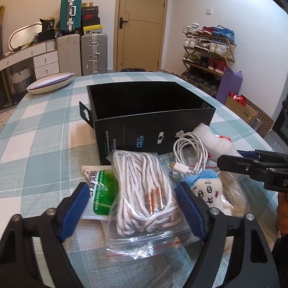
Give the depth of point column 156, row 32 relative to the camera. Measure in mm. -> 1842 millimetres
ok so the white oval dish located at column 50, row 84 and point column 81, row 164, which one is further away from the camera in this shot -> the white oval dish located at column 50, row 84
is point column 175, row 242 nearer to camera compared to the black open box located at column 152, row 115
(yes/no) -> yes
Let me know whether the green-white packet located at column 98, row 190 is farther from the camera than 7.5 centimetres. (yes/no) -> yes
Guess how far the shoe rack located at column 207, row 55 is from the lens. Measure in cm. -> 130.9 centimetres
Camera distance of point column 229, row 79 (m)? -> 1.038 metres
